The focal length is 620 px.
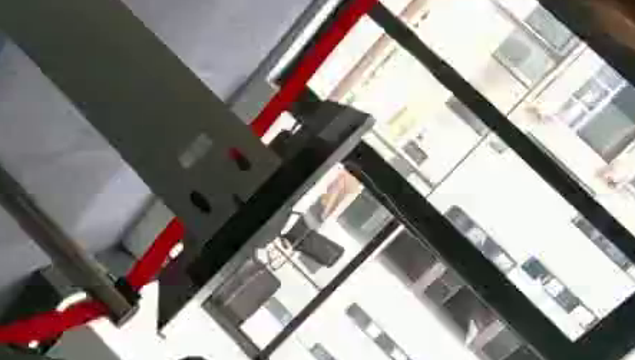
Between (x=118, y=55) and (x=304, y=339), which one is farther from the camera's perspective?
(x=304, y=339)

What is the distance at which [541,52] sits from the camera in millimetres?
3315

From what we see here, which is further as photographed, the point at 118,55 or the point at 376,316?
the point at 376,316

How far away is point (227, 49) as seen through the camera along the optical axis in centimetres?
284.0

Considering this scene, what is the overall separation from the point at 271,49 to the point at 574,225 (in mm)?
1790

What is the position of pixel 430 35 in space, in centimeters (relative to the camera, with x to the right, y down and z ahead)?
(59.7, -76.3, 343.9)

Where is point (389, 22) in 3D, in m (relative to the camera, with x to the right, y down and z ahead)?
(0.377, -0.834, 3.444)

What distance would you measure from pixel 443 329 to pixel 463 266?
409 millimetres

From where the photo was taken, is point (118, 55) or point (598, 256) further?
point (598, 256)

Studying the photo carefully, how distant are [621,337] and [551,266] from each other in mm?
491

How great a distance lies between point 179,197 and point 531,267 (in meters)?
2.658

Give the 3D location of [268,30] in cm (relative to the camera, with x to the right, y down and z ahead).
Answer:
(-23.8, -70.9, 305.6)

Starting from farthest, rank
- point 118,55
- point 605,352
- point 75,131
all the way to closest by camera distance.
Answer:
point 605,352, point 75,131, point 118,55

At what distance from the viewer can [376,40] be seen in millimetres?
3476

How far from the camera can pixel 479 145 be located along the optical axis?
336.2 cm

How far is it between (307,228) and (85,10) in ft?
8.507

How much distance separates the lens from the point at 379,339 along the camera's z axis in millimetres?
3572

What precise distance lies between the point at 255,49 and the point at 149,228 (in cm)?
117.8

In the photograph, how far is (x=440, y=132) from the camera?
3.411 m

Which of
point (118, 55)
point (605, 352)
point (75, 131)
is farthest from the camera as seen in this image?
point (605, 352)

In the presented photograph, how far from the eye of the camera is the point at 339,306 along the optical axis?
3633 mm

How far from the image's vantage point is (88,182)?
2.671 meters

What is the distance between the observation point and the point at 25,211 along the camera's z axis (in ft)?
4.430
